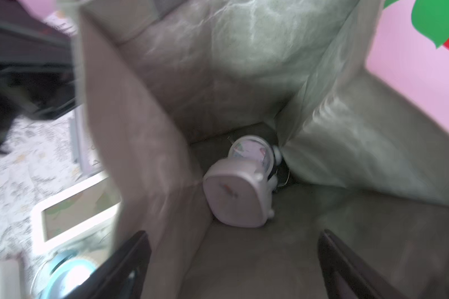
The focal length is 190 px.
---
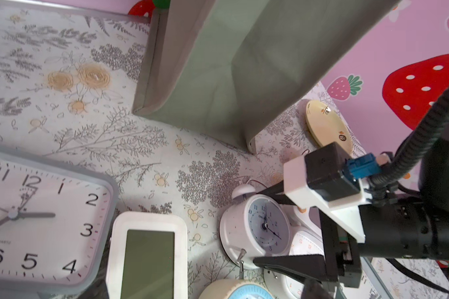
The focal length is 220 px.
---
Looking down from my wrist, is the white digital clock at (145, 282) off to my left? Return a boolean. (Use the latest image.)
true
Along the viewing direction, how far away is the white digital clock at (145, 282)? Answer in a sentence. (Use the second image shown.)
Seen from the camera, the white digital clock at (145, 282) lies at a depth of 0.188 m.
